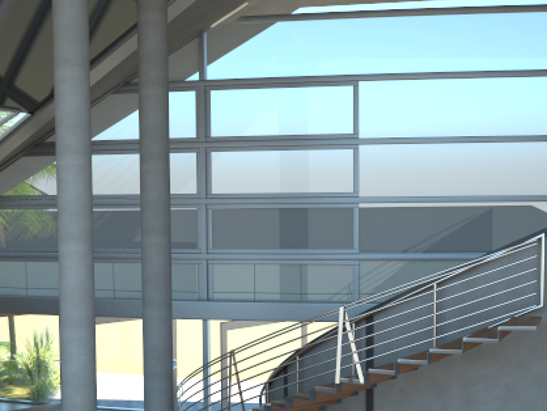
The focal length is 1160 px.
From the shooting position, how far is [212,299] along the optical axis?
61.0 feet

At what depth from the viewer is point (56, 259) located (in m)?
19.5

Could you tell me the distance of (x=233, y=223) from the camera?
1850cm

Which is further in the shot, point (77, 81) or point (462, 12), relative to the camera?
point (462, 12)

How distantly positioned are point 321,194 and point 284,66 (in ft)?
6.79

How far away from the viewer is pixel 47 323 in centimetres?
2111

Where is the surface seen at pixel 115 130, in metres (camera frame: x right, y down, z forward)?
(-2.58, -1.22, 19.09)

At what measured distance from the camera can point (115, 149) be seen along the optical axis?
19.1 meters

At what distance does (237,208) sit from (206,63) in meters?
2.35

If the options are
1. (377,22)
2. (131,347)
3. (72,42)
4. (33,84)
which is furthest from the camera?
(131,347)

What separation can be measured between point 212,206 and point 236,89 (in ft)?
6.13

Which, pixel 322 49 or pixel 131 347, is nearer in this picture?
pixel 322 49

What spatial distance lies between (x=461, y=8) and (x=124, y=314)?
7099 mm

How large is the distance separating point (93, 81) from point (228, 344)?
14.9ft

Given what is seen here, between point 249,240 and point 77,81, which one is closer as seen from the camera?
point 77,81

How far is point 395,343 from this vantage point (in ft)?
42.9

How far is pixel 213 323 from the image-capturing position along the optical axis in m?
35.9

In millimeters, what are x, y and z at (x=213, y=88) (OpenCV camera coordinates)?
(-943, -1838, 18541)

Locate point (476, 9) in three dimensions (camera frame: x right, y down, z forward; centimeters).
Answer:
(303, -290, 1768)

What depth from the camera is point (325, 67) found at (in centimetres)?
1814

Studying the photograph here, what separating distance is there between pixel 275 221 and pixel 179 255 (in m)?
1.68

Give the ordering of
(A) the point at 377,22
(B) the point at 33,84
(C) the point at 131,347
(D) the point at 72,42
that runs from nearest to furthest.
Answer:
(D) the point at 72,42 → (B) the point at 33,84 → (A) the point at 377,22 → (C) the point at 131,347

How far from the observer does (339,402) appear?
13493 mm
